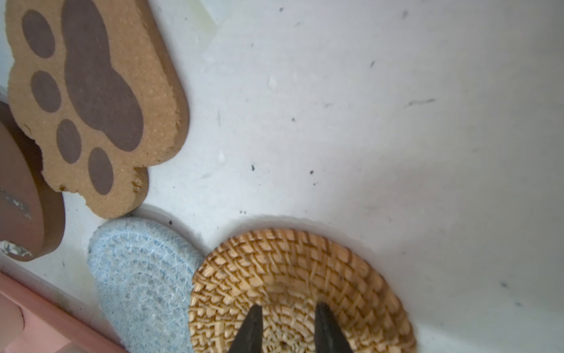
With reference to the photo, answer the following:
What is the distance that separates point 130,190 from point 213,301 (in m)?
0.069

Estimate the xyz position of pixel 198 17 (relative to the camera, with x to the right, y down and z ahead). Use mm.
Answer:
(-33, -59, 95)

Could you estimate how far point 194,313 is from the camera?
0.112 meters

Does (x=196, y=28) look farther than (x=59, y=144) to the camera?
No

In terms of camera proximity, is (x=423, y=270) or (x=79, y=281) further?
(x=79, y=281)

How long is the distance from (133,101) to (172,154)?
0.091 feet

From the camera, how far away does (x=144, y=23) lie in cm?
9.8

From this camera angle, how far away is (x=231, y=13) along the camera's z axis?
90mm

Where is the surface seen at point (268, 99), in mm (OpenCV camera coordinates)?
(-5, -28, 90)

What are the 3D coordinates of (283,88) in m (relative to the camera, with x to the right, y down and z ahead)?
(0.001, -0.031, 0.088)

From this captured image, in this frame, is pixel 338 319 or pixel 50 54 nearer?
pixel 338 319

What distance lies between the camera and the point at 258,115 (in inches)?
3.66

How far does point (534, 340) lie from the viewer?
70 mm

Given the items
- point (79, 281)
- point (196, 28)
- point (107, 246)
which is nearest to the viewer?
point (196, 28)

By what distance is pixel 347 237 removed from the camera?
0.292 ft

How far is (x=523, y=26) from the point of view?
61mm

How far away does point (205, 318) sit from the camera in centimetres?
11.0

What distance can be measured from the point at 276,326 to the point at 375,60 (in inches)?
4.22

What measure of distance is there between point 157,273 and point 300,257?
0.290ft

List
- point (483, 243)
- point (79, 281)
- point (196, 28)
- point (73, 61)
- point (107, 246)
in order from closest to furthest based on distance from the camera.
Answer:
1. point (483, 243)
2. point (196, 28)
3. point (73, 61)
4. point (107, 246)
5. point (79, 281)

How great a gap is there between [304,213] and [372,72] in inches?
2.13

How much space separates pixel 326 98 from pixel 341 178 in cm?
2.8

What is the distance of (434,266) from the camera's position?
0.256ft
